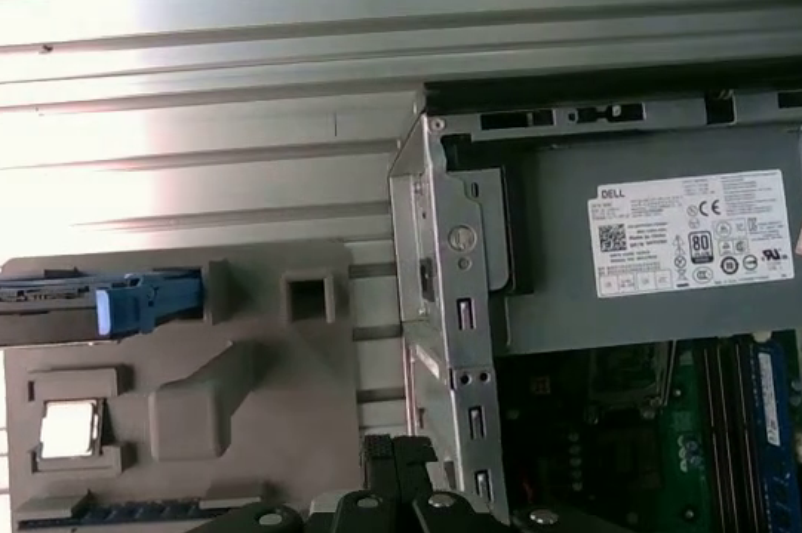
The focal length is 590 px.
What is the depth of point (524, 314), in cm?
22.0
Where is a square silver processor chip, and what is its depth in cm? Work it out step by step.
Location: (70, 431)
Edge pixels: (40, 429), (100, 429)
Span in pixels = 100 − 40 = 60 px
Physical span ≈ 3.6 cm
Distance from the camera = focal length × physical span / span in pixels = 590 × 3.6 / 60 = 35.4 cm
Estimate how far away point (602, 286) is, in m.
0.221
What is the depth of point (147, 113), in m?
0.380
